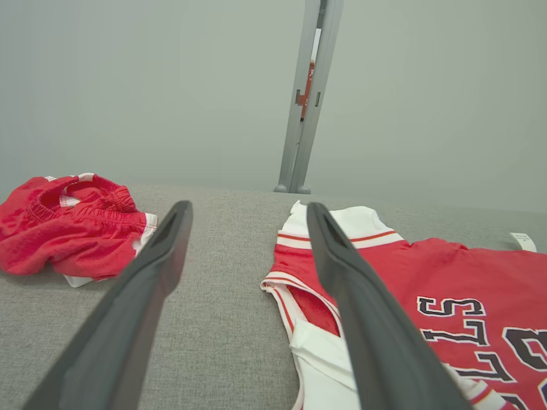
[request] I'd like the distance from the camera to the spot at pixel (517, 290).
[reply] 12.8in
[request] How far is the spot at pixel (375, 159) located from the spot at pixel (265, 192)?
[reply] 18.0in
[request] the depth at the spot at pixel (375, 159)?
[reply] 31.6in
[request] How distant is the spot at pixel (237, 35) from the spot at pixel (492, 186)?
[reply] 34.2in
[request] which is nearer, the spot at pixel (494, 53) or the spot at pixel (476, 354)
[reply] The spot at pixel (476, 354)
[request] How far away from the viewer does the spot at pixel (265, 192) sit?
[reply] 18.5in
